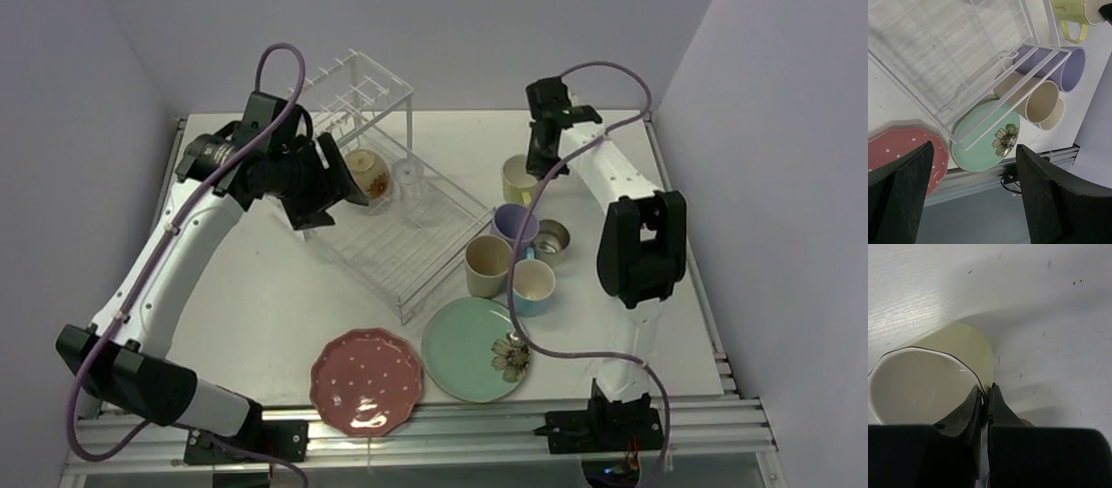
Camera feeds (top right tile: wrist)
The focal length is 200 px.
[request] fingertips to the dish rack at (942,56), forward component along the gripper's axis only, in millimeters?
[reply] 248 millimeters
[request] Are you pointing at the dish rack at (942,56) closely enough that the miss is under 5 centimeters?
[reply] No
